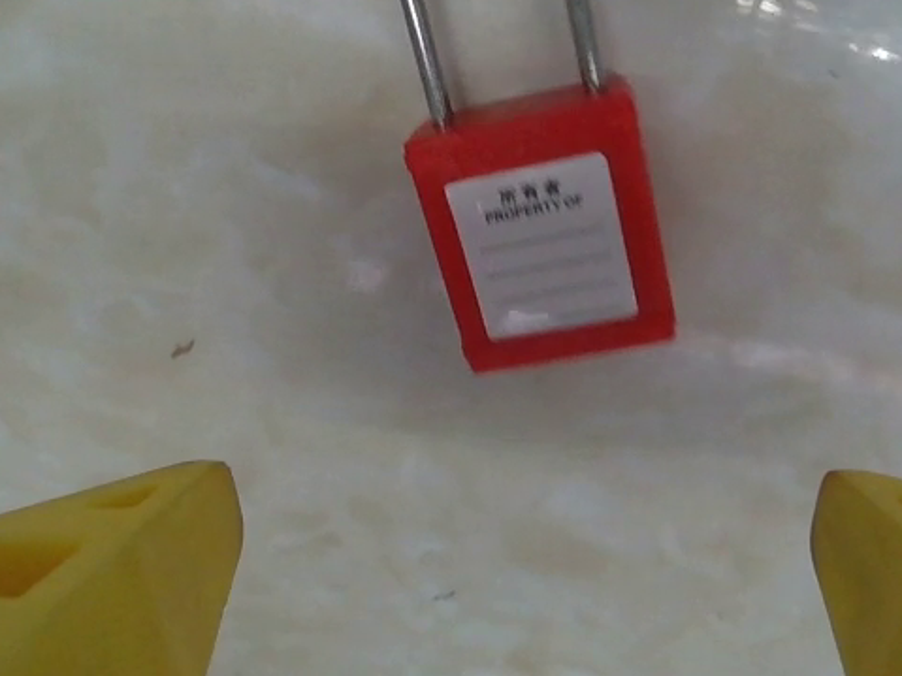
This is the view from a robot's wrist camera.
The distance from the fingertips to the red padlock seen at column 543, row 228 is two inches.
